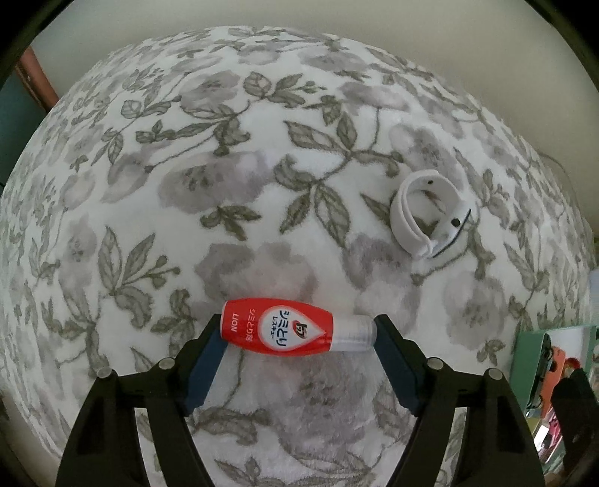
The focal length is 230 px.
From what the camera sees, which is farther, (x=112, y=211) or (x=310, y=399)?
(x=112, y=211)

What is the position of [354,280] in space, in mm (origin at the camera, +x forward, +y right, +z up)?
(128, 32, -13)

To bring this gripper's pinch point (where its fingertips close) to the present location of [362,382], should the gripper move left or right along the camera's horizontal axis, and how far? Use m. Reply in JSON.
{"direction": "right", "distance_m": 0.037}

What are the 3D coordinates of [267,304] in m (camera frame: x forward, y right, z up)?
(0.105, -0.014, -0.022)

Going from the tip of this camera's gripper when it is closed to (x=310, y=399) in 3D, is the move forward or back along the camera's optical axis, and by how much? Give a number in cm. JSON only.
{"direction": "back", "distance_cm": 1.9}

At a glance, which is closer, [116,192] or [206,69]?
[116,192]

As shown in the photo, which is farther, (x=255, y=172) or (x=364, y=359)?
(x=255, y=172)

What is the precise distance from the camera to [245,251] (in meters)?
0.130

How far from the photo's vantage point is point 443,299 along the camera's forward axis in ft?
0.415

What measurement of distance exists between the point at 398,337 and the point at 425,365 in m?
0.021

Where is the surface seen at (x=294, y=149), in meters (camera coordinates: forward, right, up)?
(0.146, -0.002, 0.074)

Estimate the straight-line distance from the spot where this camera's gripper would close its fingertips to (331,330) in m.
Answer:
0.033

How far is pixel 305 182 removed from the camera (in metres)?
0.141

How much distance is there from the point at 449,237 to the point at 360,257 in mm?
54

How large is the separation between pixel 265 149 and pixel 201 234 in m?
0.073

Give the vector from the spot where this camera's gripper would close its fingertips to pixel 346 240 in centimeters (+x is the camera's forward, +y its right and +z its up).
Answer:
(0.3, 2.9, 4.5)

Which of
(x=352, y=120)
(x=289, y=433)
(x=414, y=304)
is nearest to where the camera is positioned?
(x=289, y=433)

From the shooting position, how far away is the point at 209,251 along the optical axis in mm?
129

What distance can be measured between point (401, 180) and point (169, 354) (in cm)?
18.9

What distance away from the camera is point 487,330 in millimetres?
122

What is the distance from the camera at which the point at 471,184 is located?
150 mm

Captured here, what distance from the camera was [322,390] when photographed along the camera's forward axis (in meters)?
0.113

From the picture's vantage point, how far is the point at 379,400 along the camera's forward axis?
11.2 cm

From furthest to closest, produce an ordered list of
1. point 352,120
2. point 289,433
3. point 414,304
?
point 352,120 > point 414,304 > point 289,433

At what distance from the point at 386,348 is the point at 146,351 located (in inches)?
5.36

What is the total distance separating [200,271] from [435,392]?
12.9 cm

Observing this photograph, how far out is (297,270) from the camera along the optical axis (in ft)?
0.421
